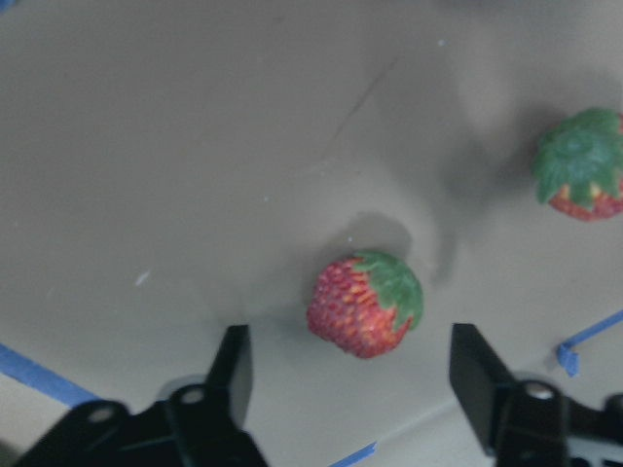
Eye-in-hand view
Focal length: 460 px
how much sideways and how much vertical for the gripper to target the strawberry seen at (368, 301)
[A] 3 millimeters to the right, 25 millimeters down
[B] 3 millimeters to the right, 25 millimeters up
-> B
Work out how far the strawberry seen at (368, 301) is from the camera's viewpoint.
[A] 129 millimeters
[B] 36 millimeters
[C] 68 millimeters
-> A
